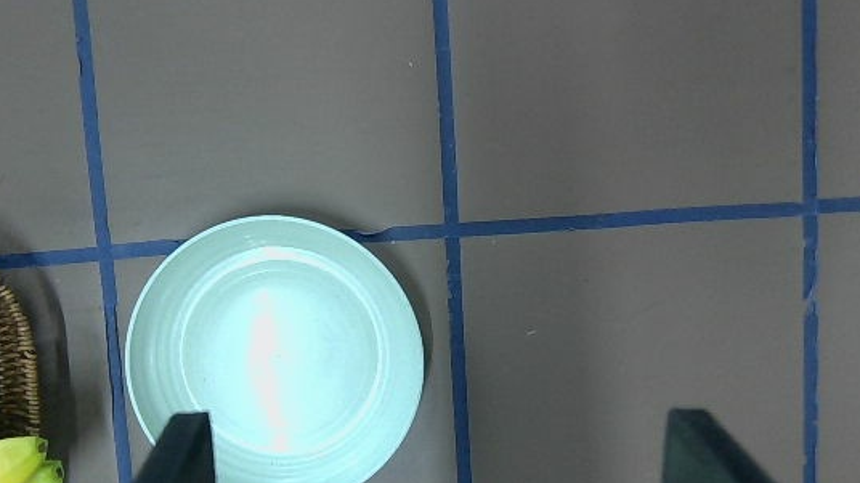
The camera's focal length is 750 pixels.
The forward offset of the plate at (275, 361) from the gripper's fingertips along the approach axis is 13.2 inches.
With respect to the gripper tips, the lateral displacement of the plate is 3.7 inches left.
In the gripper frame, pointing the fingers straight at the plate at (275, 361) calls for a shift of 3.7 inches left and 4.5 inches down.
